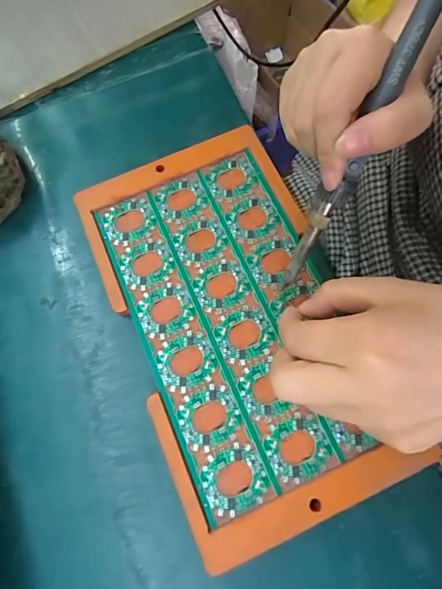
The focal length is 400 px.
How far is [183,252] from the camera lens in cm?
26.7

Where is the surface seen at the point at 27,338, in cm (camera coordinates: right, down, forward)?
(-12.9, 2.6, 26.5)

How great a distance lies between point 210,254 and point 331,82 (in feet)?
0.42

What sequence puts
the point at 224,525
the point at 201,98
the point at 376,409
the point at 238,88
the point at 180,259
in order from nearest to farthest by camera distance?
the point at 376,409 < the point at 224,525 < the point at 180,259 < the point at 201,98 < the point at 238,88

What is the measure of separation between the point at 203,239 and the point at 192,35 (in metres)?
0.19

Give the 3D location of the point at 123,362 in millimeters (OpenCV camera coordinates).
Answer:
(-64, 40, 263)

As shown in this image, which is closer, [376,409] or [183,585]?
[376,409]

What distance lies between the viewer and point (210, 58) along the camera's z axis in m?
0.31

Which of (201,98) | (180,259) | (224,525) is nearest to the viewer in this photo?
(224,525)

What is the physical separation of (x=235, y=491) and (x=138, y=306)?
0.390ft

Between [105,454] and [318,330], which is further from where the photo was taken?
[105,454]

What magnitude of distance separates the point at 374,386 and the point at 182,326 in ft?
0.39

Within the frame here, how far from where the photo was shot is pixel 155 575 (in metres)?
0.24

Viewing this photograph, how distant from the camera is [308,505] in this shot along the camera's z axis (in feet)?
0.77

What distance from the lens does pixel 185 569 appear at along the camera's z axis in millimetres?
242

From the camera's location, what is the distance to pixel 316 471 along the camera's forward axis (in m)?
0.24

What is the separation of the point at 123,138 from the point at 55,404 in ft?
0.65

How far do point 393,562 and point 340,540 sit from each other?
0.03m

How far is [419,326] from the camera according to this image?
18.7cm

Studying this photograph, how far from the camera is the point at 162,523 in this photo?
245mm

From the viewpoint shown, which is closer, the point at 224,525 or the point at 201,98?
the point at 224,525

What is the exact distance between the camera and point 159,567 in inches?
9.53

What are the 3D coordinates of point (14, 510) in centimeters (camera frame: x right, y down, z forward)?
(-12.0, 12.0, 24.5)
